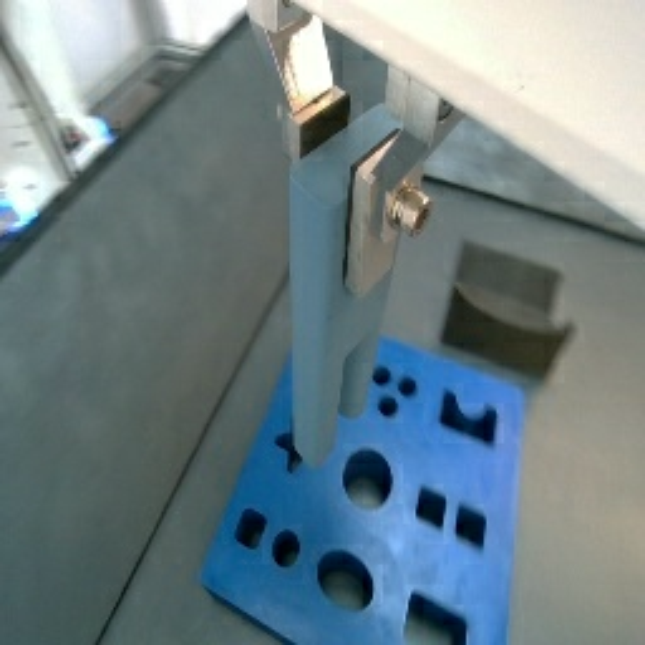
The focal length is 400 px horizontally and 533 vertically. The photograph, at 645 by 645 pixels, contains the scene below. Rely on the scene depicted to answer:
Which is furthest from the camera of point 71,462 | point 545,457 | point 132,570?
point 545,457

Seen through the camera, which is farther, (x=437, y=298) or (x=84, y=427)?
(x=437, y=298)

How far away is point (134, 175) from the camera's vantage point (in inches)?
16.07

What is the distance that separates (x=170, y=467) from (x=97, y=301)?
141 mm

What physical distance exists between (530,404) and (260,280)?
1.083 ft

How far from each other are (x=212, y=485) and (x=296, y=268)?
0.30m

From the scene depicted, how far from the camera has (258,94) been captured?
21.06 inches

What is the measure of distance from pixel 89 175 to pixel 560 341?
0.48m

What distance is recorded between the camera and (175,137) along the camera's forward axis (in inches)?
17.47

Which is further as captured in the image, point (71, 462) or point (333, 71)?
point (333, 71)

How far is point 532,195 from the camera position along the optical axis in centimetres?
56.7

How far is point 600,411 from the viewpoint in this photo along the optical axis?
41.9 cm

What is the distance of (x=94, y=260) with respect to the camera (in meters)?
0.37

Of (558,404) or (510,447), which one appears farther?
(558,404)

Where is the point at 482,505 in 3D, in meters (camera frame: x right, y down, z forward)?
(0.141, 0.114, 0.330)

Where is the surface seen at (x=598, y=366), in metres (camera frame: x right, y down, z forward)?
(0.323, 0.035, 0.446)

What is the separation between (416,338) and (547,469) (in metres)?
0.17

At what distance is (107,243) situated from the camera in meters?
0.38

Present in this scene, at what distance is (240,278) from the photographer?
0.48m

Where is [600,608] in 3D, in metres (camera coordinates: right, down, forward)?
(0.243, 0.181, 0.333)

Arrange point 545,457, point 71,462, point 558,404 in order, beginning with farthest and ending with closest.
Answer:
point 558,404 → point 545,457 → point 71,462

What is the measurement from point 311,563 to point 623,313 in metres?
0.44

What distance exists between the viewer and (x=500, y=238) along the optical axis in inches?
21.79
